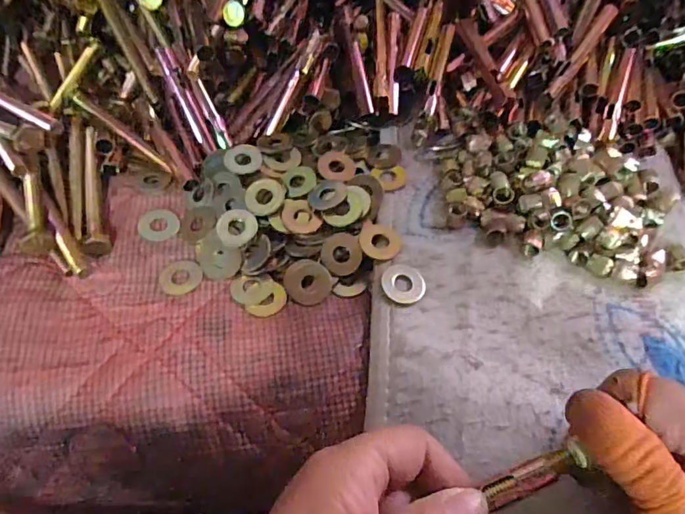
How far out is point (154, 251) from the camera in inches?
11.48

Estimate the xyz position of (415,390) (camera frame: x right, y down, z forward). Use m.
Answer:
(0.036, 0.066, 0.240)

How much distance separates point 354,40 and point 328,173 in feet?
0.347

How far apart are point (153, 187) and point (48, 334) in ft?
0.370

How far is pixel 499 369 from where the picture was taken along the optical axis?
252mm

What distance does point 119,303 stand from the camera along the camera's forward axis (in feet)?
0.885

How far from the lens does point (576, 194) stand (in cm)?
29.3

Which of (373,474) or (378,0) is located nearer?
(373,474)

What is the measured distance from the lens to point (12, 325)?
25.7cm

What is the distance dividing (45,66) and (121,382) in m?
0.272

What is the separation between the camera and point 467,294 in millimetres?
270

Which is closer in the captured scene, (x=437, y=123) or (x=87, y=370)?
(x=87, y=370)

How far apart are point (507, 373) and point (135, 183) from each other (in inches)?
10.23

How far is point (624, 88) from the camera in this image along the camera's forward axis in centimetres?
32.5

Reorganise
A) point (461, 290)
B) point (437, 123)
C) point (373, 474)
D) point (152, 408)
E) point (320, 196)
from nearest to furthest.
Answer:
1. point (373, 474)
2. point (152, 408)
3. point (461, 290)
4. point (320, 196)
5. point (437, 123)

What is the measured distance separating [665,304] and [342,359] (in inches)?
7.30

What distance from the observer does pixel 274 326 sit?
265mm

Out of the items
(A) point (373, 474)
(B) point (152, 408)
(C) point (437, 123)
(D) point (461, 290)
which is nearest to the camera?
(A) point (373, 474)

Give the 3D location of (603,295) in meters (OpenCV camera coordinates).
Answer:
(0.149, 0.022, 0.275)

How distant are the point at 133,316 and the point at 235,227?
0.248 feet

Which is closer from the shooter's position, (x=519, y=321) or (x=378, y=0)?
(x=519, y=321)

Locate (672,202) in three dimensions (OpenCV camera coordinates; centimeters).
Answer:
(20.9, -3.5, 30.5)

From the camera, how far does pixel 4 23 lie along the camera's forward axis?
1.246 ft
